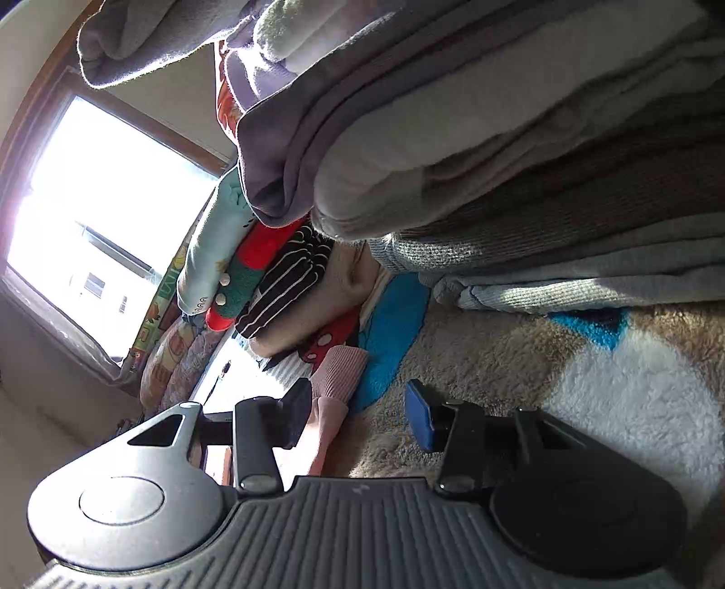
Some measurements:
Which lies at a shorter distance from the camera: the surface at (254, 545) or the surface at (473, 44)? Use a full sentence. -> Of the surface at (254, 545) and the surface at (473, 44), the one in front from the camera's view is the surface at (254, 545).
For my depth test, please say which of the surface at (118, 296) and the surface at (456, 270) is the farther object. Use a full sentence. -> Between the surface at (118, 296) and the surface at (456, 270), the one lying at greater depth is the surface at (118, 296).
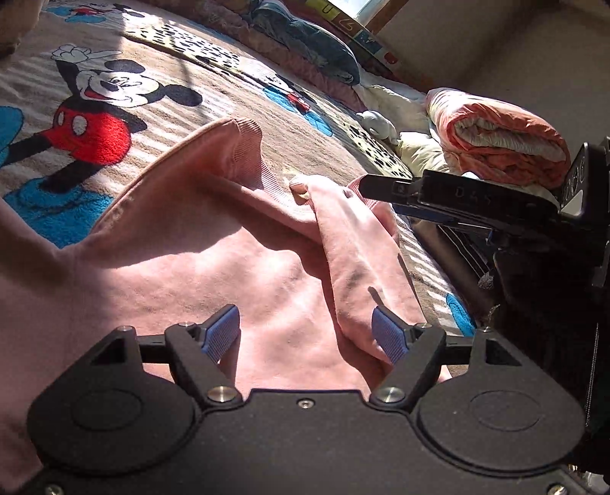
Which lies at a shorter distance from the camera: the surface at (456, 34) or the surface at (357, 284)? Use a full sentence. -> Of the surface at (456, 34) and the surface at (357, 284), the one in front from the camera's view is the surface at (357, 284).
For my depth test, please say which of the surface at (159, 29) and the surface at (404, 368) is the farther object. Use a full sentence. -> Between the surface at (159, 29) and the surface at (404, 368), the one lying at greater depth is the surface at (159, 29).
